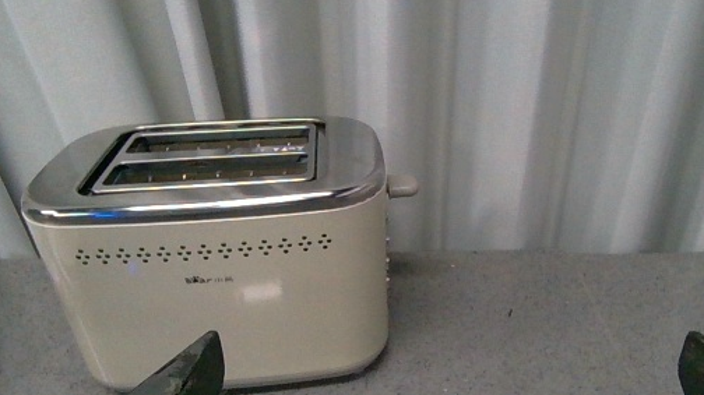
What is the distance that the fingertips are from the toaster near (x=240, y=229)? The toaster near (x=240, y=229) is 28.4cm away.
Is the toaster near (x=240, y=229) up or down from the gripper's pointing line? It's down.
